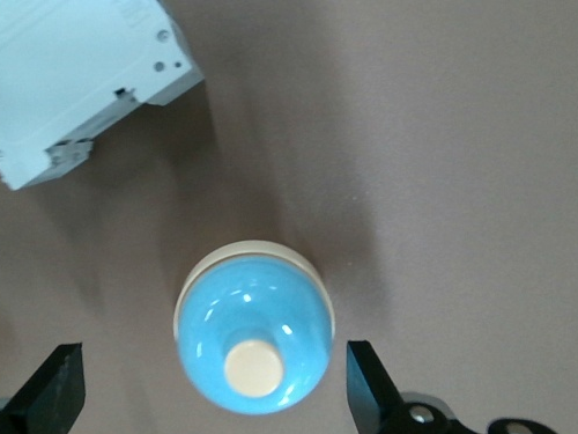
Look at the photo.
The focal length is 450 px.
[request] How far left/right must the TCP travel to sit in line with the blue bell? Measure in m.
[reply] That's 0.014 m right.
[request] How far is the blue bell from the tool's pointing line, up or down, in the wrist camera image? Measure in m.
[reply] Offset is 0.010 m up.
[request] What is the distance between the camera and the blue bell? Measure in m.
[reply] Close to 0.149 m.
